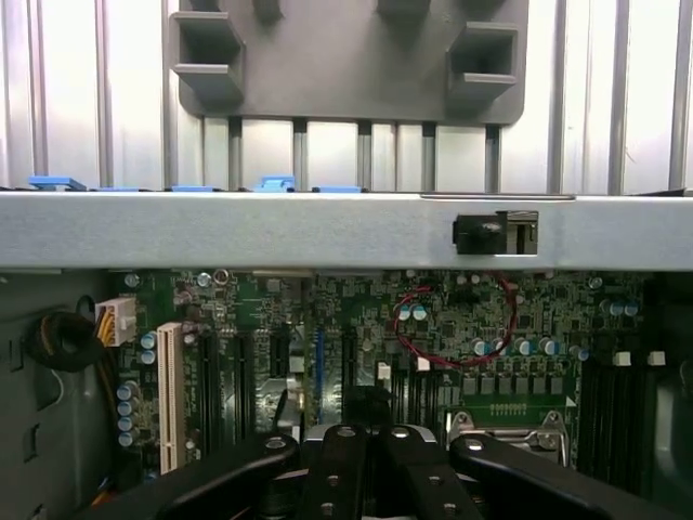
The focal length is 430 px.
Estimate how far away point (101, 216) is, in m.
0.093
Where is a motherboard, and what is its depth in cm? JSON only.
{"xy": [230, 346], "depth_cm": 24.7}
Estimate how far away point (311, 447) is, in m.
0.103
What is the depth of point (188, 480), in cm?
8.4
